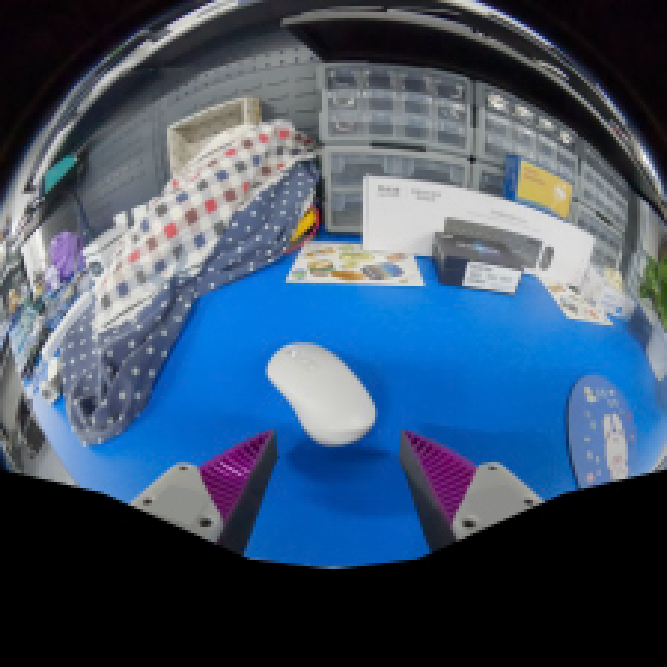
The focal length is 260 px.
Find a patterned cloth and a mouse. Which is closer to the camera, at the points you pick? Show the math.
Patterned cloth: at (183, 227), depth ~ 30.0 cm
Mouse: at (329, 400), depth ~ 20.3 cm
Depths: 20.3 < 30.0
Closer: mouse
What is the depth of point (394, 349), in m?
0.28
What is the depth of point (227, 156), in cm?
32.1
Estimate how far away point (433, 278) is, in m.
0.39
